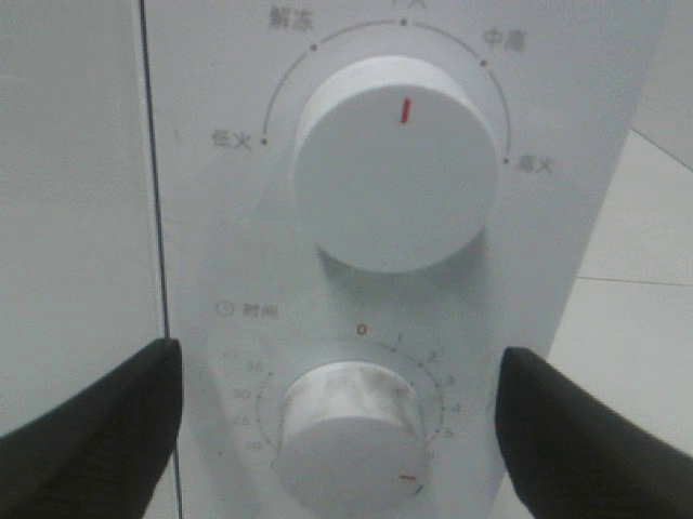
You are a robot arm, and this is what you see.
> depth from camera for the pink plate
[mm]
no pink plate in this image
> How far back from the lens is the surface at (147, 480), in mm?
about 96 mm
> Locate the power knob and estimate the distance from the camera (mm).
(395, 178), 94 mm
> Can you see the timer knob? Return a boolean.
true
